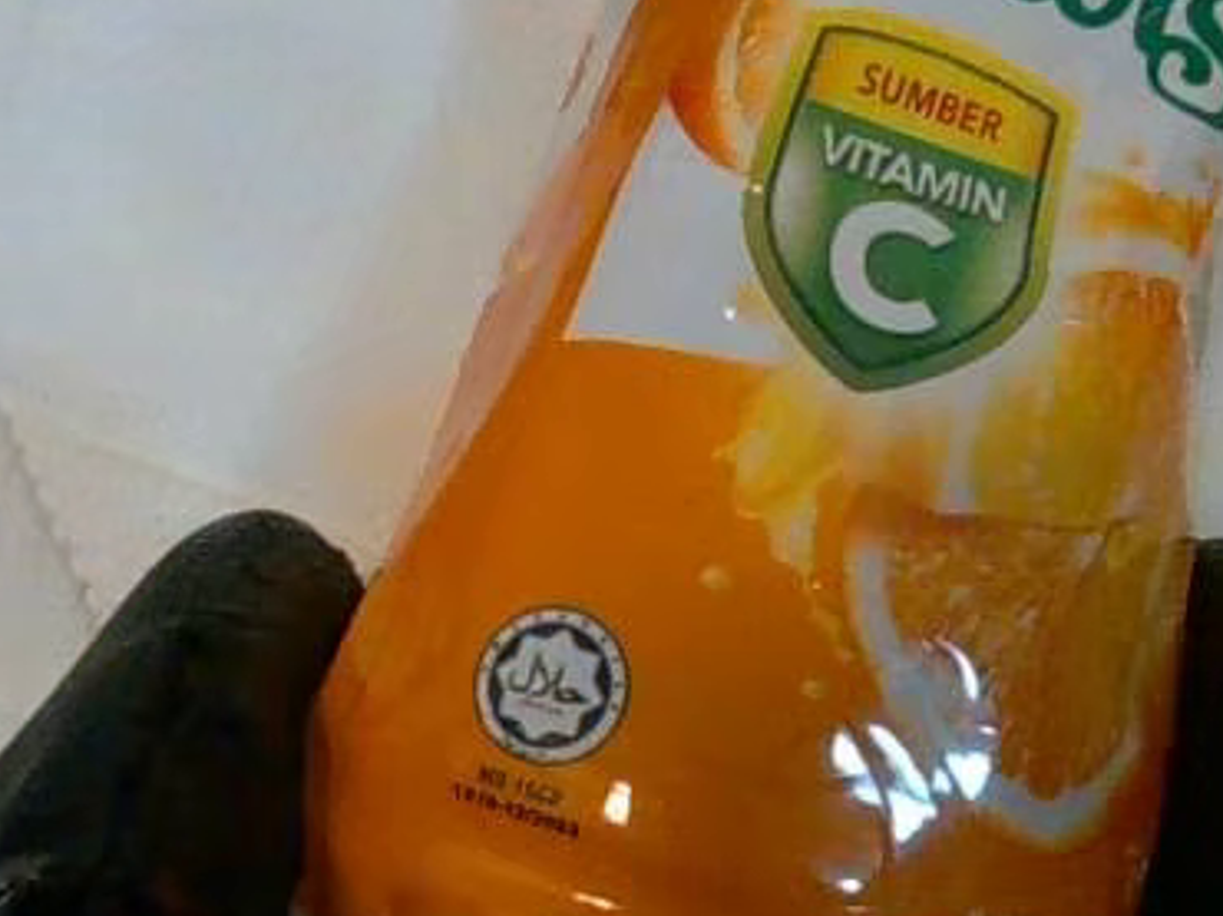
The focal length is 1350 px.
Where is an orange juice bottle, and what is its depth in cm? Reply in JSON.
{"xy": [745, 712], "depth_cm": 7.0}
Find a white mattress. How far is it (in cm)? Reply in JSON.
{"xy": [71, 67], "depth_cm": 13.9}
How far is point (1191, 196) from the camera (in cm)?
8.2
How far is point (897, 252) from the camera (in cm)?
7.5
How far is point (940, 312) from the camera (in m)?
0.07
